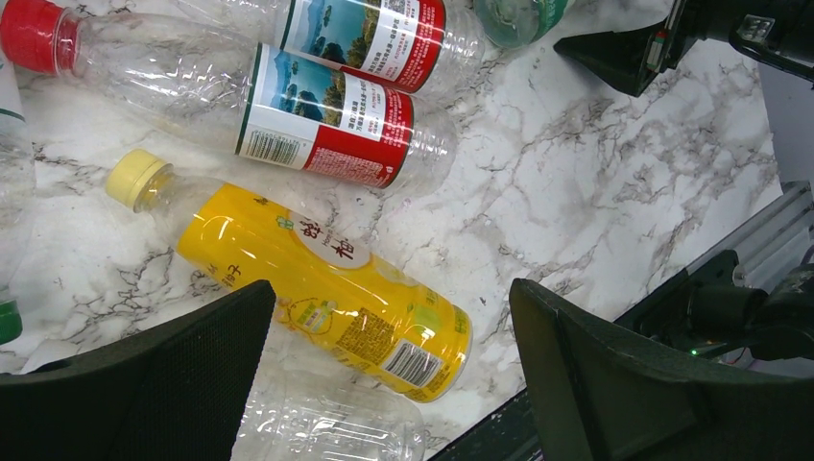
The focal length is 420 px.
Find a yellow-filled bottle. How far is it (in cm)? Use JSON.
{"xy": [369, 314], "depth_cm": 23.1}
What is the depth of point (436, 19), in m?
0.251
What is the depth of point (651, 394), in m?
0.065
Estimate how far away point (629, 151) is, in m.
0.430
